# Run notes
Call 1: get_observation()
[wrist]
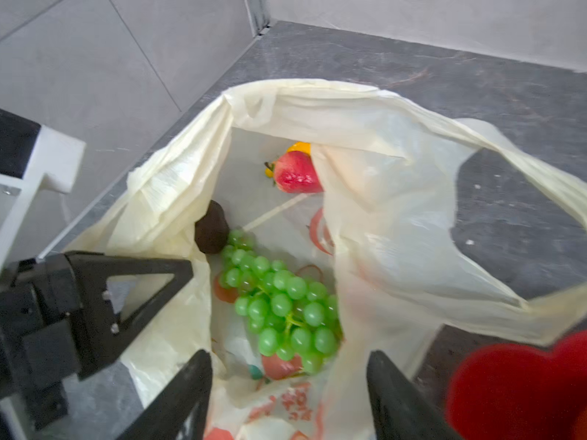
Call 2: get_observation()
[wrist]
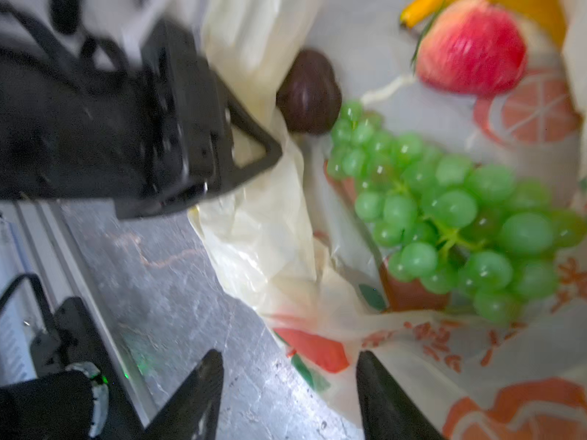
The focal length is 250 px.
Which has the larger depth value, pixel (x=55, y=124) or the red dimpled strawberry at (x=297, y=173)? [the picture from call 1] pixel (x=55, y=124)
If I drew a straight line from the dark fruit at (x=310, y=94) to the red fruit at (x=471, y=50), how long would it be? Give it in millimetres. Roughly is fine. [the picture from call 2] 111 mm
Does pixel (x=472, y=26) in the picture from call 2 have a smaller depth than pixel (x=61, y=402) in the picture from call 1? no
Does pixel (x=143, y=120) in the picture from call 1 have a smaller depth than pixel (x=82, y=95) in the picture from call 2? no
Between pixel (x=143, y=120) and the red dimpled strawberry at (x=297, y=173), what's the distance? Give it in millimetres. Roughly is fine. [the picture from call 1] 382 mm
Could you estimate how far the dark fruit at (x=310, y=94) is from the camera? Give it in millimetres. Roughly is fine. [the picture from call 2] 183 mm
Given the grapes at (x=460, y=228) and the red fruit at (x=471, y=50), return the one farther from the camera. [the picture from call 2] the red fruit
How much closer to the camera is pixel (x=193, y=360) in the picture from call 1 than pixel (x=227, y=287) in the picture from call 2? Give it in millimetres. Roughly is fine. 83 mm
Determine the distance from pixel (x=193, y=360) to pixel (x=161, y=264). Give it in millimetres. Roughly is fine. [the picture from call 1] 109 mm
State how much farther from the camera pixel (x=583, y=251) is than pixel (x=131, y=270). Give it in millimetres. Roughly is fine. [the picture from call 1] 84 mm
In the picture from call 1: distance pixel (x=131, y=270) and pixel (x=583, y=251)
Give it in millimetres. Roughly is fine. 395 mm
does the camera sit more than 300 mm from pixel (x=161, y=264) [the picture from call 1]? no
